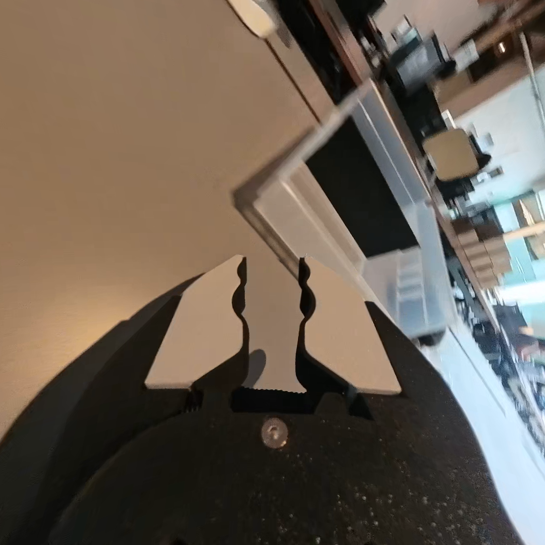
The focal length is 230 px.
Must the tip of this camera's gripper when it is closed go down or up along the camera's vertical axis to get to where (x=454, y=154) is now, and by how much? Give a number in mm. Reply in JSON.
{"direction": "up", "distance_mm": 771}

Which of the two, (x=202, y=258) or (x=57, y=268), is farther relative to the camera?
(x=202, y=258)

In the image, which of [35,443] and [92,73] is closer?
[35,443]

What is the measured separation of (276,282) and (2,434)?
0.173 meters

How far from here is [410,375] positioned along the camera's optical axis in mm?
67

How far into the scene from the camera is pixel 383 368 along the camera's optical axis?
0.069 meters

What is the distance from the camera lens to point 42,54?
0.134 m

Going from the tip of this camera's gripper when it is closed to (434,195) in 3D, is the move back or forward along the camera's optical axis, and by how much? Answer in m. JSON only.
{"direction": "forward", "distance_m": 1.621}

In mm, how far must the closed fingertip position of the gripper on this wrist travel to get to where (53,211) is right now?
117

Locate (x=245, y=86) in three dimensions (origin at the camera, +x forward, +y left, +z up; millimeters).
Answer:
(282, 34, 230)

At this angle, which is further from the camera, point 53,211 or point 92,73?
point 92,73

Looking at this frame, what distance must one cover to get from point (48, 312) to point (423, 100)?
110.32 inches

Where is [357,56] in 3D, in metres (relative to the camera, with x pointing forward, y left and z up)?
(1.485, -0.550, 1.400)

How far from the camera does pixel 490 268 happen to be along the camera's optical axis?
2146 mm

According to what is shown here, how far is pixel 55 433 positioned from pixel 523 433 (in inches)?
74.46

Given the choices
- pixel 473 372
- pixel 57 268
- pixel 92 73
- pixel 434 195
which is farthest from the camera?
pixel 434 195

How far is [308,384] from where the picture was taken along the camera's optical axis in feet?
0.248

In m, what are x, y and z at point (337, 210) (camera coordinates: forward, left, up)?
(0.333, -0.095, 0.090)

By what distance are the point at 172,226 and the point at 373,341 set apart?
0.142 metres

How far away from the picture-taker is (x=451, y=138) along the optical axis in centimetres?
145.5

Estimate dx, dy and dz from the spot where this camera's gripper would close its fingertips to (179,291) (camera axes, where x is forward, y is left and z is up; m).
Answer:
(0.003, 0.060, -0.020)

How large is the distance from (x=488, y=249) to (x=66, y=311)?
280.6 centimetres

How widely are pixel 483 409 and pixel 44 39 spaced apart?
3.566 feet

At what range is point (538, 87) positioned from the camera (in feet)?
14.432

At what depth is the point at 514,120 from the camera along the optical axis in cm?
477.0

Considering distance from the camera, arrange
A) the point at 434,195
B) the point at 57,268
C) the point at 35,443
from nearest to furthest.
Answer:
the point at 35,443
the point at 57,268
the point at 434,195

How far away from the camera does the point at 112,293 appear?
0.122m
